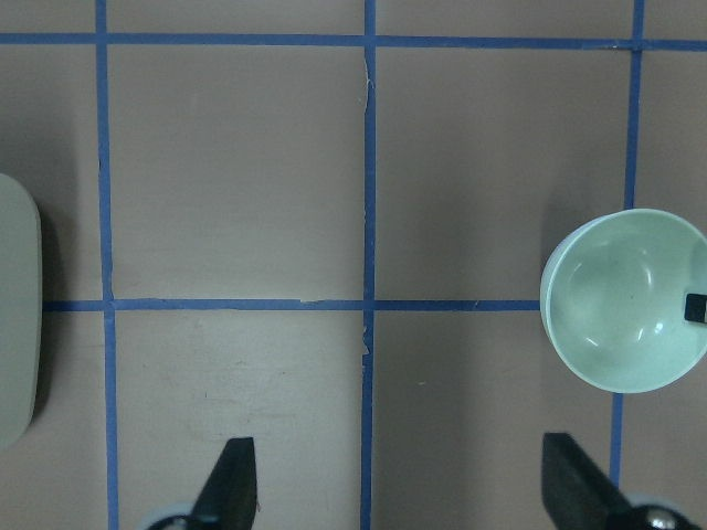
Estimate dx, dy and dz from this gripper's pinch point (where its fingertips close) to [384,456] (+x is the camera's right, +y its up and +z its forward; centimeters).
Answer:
(1.5, -12.5, 33.2)

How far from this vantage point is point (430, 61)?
46.8 cm

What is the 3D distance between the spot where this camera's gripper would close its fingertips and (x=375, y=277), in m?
0.325

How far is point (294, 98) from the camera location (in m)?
0.468

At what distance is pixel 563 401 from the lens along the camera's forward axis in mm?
493

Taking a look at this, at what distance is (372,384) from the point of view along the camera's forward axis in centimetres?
48.8

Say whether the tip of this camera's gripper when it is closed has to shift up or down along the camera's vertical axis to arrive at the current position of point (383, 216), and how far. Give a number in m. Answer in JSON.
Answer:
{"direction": "up", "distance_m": 0.104}

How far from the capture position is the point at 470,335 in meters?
0.487

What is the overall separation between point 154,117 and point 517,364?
1.345 feet

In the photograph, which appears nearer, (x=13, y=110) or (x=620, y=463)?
(x=13, y=110)

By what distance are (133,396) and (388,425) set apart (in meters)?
0.244

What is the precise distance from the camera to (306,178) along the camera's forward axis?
0.474m

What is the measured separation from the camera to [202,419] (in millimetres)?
488

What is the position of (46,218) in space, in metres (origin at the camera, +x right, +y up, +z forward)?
(-0.286, 0.045, 0.472)

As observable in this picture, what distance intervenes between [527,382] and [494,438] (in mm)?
63

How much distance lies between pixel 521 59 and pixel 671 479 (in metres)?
0.430

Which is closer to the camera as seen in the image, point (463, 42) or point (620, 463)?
point (463, 42)

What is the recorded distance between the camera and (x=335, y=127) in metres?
0.471

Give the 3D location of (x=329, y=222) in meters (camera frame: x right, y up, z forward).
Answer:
(-0.025, 0.042, 0.477)

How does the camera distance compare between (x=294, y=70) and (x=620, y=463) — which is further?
(x=620, y=463)

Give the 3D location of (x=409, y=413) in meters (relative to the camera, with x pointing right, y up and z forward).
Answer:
(0.051, -0.140, 0.490)

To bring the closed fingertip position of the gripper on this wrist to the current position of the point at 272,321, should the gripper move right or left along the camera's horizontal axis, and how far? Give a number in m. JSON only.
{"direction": "left", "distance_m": 0.092}

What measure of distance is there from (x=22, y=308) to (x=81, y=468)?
6.43 inches

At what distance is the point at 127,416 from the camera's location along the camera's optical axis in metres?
0.487

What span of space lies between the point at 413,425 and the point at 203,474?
20.7 cm
